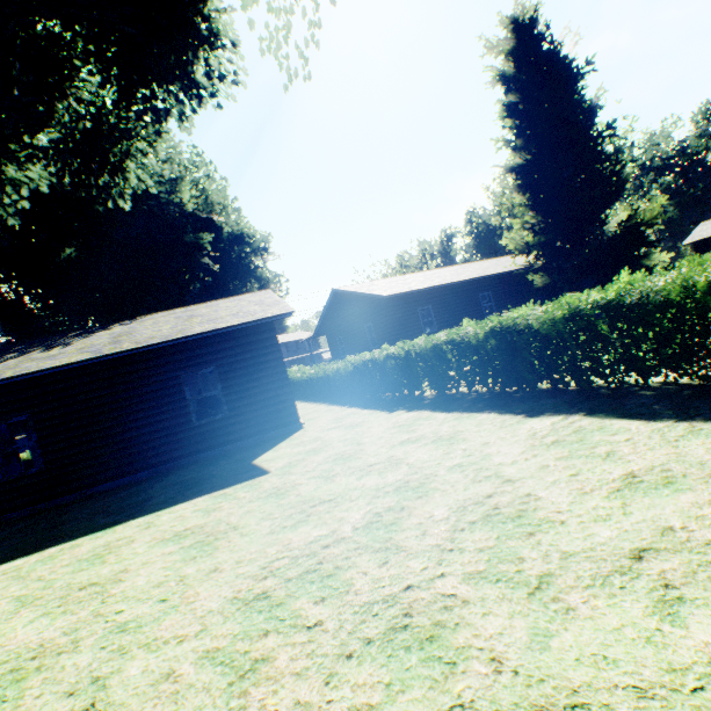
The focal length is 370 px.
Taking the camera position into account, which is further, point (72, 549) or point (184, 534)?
point (72, 549)

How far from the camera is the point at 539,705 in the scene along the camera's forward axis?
176 cm

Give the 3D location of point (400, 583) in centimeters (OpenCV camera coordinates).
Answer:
(35, 178, 291)

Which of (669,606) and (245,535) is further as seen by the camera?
(245,535)

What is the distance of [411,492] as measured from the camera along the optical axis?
15.1 feet

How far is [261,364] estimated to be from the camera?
1193 cm

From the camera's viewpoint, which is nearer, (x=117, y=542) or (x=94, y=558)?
(x=94, y=558)

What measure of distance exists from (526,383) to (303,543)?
5.71 m

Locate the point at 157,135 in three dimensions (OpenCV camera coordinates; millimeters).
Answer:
(-5343, -5927, 9869)

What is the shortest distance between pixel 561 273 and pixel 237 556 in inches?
1011

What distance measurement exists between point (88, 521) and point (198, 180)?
2306 centimetres

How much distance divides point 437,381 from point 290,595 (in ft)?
25.0

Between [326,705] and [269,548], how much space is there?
225 centimetres

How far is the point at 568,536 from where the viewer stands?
9.61 ft

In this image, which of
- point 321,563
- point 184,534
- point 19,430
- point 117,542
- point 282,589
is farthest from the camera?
point 19,430

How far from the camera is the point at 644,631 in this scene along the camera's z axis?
6.50ft

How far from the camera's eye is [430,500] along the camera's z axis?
423 centimetres

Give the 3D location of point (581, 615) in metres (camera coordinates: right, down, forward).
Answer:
(1.31, 1.51, 2.18)

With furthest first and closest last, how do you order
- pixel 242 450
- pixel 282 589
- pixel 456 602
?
1. pixel 242 450
2. pixel 282 589
3. pixel 456 602

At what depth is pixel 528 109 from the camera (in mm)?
21454

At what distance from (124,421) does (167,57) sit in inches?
382

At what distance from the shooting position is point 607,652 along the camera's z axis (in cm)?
192

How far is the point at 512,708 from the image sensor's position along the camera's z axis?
1781 mm
